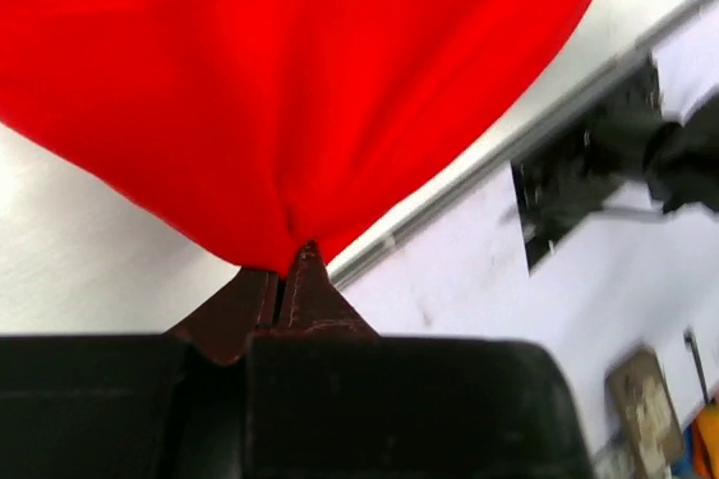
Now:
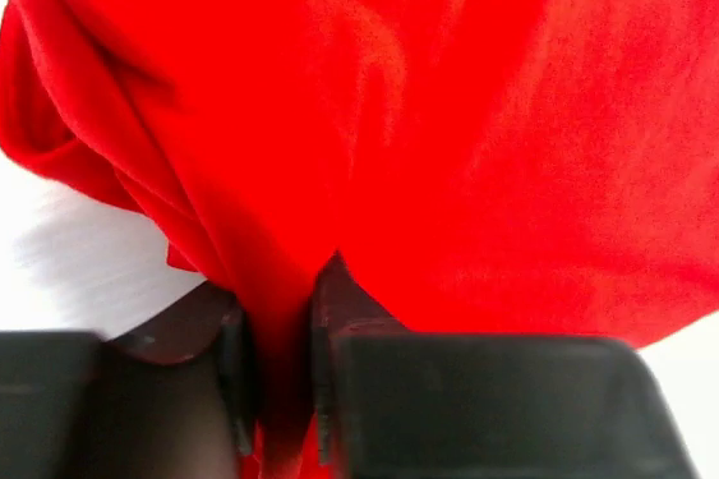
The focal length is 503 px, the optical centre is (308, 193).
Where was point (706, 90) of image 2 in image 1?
out of view
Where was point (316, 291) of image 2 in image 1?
on the gripper
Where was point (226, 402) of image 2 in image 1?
on the gripper
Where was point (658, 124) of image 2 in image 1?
out of view
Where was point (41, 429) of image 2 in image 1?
on the gripper
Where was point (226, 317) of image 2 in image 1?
on the gripper
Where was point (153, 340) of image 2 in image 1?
on the gripper
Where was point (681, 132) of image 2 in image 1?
out of view
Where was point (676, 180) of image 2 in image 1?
out of view
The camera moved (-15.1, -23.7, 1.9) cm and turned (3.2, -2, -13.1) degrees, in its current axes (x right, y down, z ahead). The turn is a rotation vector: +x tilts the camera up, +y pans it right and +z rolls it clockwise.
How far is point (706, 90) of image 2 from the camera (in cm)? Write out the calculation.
Same point in image 1: out of view, so can't triangulate
Estimated depth ≈ 19.1 cm
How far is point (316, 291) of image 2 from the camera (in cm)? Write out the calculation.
Same point in image 1: it moves with the camera, so can't triangulate
Estimated depth ≈ 10.1 cm
